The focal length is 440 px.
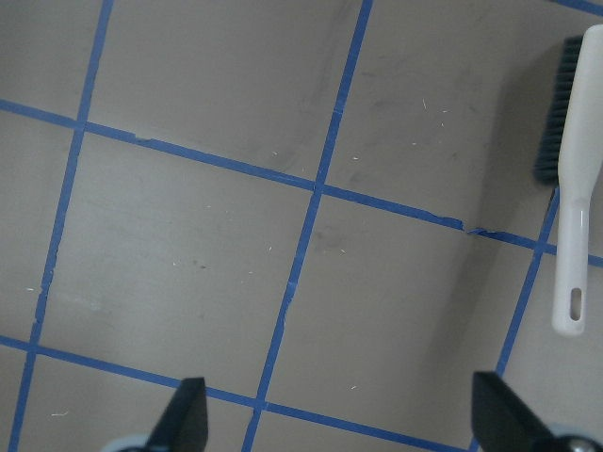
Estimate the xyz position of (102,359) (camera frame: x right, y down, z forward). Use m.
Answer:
(-0.211, 0.139, 0.459)

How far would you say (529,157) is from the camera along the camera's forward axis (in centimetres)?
43.9

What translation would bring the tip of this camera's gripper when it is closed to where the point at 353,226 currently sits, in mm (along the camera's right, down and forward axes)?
(40, -59, 285)

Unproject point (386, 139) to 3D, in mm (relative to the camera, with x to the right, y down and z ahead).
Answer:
(84, -87, 436)

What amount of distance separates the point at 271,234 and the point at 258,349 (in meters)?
0.123

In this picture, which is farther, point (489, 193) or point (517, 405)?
point (489, 193)

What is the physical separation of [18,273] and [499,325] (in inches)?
19.79

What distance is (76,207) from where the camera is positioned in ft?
1.446

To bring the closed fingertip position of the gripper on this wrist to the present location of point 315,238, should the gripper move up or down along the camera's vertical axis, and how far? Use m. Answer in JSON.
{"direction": "up", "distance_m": 0.046}

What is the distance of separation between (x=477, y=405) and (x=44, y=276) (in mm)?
445

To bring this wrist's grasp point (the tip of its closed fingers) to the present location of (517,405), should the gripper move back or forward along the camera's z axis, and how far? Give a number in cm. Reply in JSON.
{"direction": "back", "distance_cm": 3.9}

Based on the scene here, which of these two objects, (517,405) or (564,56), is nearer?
(517,405)

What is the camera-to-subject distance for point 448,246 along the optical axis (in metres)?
0.449

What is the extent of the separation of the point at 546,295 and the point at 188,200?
0.383 m

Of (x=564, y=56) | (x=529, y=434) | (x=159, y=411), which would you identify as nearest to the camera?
(x=529, y=434)

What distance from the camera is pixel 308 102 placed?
1.414 feet

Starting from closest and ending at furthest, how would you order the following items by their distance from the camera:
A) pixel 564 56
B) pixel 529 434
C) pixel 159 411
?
pixel 529 434 < pixel 564 56 < pixel 159 411

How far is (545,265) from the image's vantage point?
452 mm

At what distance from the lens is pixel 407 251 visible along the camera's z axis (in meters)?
0.449

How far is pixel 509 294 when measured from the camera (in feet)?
1.493

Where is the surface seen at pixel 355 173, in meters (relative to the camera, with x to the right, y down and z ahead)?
(0.053, -0.054, 0.439)

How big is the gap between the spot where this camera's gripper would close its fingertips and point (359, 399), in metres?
0.335

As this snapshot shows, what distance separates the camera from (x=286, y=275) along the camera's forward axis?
45.1 centimetres

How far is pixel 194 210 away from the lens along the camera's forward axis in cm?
44.2

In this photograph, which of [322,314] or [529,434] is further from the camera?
[322,314]

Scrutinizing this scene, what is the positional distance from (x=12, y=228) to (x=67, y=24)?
210 mm

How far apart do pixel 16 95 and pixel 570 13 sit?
0.547 metres
